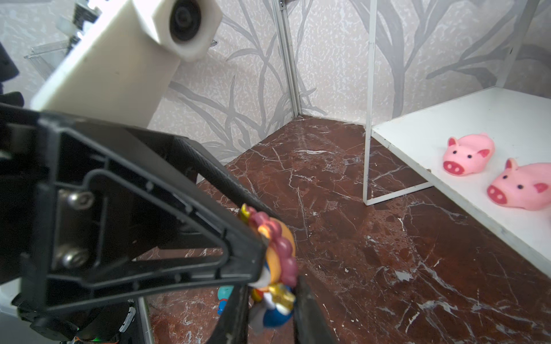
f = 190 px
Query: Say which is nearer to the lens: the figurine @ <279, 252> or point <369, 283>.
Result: the figurine @ <279, 252>
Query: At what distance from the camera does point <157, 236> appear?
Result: 12.1 cm
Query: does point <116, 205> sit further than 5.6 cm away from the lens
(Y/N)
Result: Y
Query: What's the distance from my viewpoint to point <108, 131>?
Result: 7.1 cm
